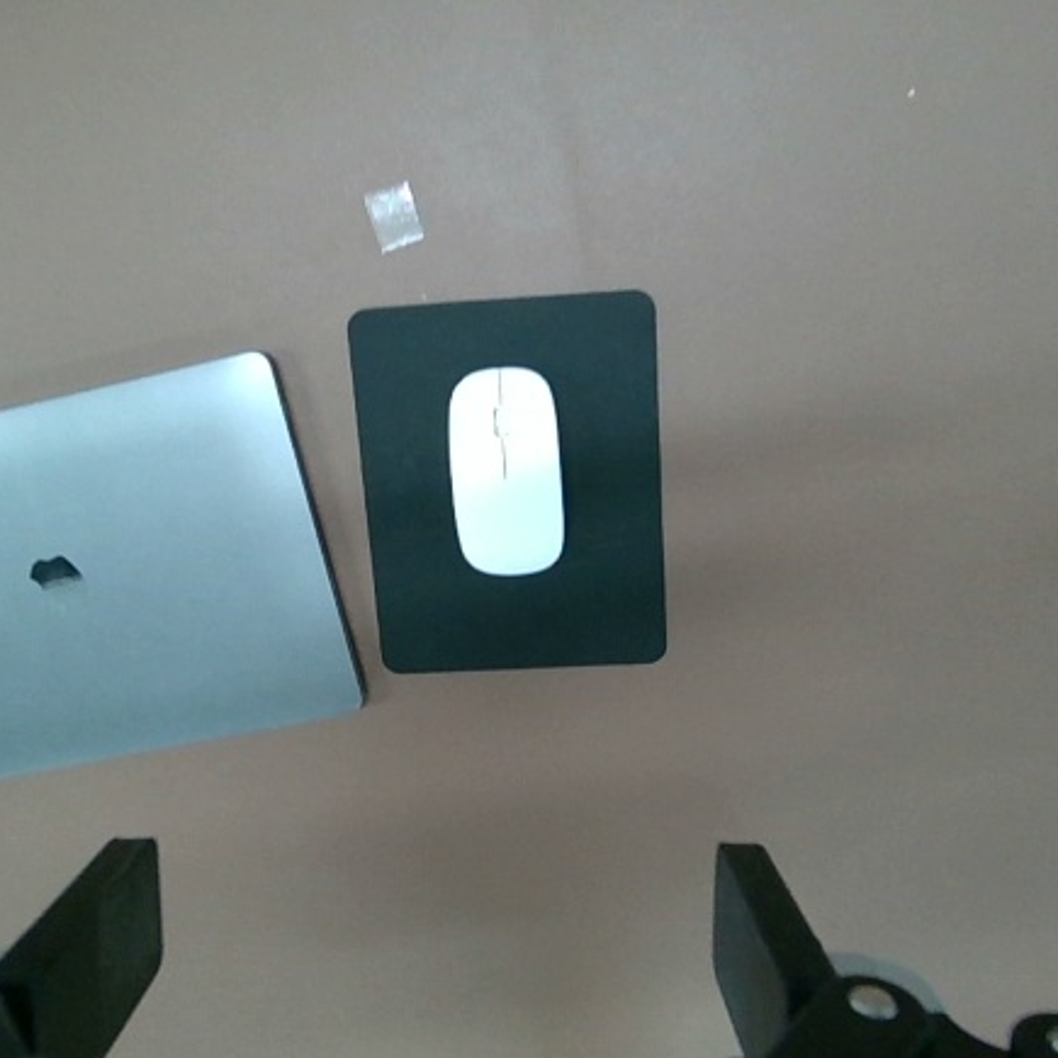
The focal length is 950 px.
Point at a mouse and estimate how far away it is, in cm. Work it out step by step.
Pixel: (507, 473)
Endpoints: (500, 367), (511, 574)
Size in the image = sqrt((511 - 500)^2 + (574 - 367)^2) = 207 px
Physical size: about 11.5 cm
Distance from the camera = focal length * physical size / size in the image = 950 * 11.5 / 207 = 52.8 cm
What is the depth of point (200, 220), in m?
0.50
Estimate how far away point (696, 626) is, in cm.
53.4
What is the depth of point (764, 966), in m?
0.12
